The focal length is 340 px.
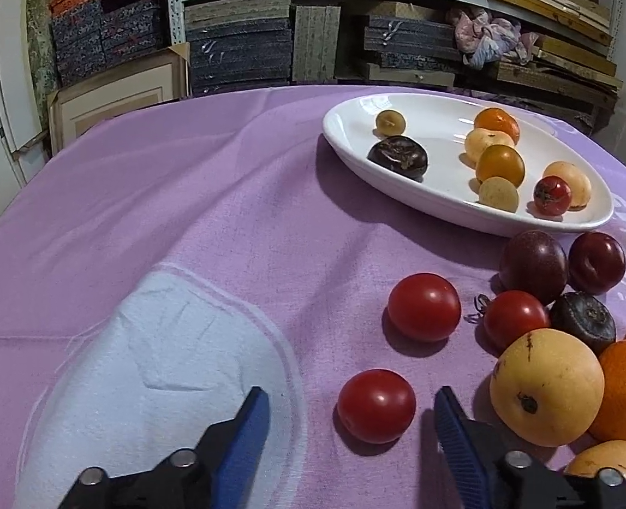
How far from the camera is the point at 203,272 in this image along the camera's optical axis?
0.172 metres

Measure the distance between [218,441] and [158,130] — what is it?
0.435 m

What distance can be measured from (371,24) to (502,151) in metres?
1.158

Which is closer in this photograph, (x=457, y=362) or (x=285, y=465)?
(x=285, y=465)

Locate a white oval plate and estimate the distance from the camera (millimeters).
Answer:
(437, 116), 338 millimeters

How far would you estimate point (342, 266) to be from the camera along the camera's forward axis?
7.11 inches

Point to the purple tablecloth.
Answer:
(186,219)

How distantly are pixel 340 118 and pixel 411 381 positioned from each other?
23.4cm

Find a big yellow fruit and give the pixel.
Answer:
(547, 386)

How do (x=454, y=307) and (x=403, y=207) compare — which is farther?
(x=403, y=207)

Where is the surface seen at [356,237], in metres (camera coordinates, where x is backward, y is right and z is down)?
(-0.201, 0.026, -0.011)

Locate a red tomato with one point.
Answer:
(377, 406)

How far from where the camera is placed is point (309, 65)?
3.856ft

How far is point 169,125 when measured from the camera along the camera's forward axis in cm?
41.4

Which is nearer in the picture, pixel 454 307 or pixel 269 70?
pixel 454 307

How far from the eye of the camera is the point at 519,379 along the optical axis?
3.76 inches

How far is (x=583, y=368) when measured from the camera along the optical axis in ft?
0.272

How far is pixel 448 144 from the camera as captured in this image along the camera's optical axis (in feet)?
1.001

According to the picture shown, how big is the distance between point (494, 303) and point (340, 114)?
22.1cm

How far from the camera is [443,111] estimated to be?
1.113ft

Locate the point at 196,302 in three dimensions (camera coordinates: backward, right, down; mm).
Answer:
(-161, -59, 23)
